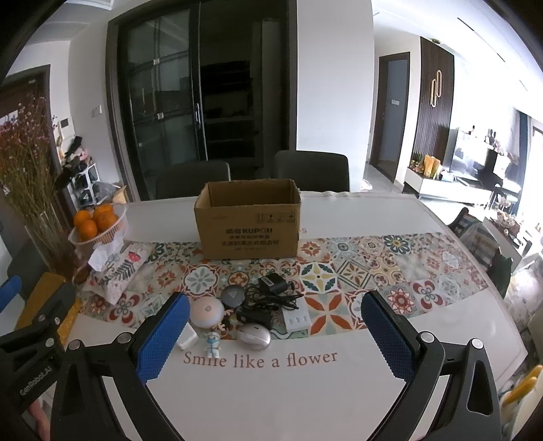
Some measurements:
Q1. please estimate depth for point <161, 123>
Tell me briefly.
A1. It's about 1384 mm away.

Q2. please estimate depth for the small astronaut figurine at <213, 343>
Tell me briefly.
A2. It's about 319 mm away.

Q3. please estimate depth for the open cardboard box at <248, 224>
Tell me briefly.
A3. It's about 441 mm away.

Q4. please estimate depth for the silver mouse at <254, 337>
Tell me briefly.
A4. It's about 323 mm away.

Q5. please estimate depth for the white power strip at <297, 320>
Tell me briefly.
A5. It's about 364 mm away.

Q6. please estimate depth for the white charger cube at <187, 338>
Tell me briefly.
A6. It's about 315 mm away.

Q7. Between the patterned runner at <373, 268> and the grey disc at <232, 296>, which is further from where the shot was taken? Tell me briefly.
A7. The patterned runner is further away.

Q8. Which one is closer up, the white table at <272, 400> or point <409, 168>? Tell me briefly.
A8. The white table at <272, 400> is the nearer one.

